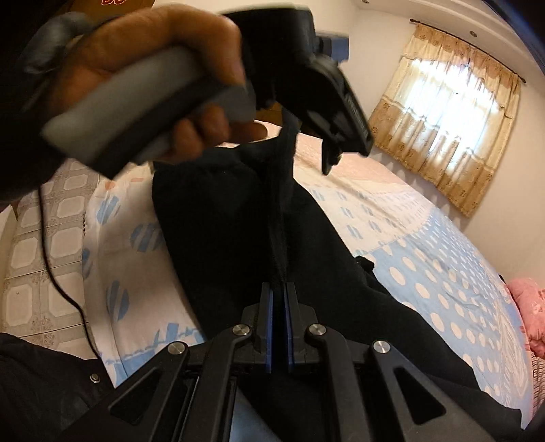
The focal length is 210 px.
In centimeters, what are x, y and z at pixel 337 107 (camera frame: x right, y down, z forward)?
(4.0, -8.0, 11.1)

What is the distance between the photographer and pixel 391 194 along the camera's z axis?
2.017 feet

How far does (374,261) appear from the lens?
24.7 cm

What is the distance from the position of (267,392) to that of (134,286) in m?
0.102

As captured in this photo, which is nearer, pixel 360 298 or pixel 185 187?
pixel 360 298

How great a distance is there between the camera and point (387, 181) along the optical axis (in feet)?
2.676

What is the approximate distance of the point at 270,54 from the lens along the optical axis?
7.7cm

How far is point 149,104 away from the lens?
61mm

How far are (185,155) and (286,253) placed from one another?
9.4cm

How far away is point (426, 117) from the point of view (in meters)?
1.496

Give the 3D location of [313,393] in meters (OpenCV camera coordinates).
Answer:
(0.021, 0.087, 0.088)

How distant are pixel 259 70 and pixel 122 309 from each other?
0.160m

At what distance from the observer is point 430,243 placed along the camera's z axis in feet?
1.358

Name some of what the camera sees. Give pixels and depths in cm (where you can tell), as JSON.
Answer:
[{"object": "pants", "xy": [221, 211], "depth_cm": 17.3}, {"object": "cable", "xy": [52, 278]}]

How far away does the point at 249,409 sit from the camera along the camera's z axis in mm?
84

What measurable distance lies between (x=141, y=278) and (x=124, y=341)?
0.046m

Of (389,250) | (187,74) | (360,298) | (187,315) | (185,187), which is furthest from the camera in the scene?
(389,250)

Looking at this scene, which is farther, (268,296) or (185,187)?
(185,187)
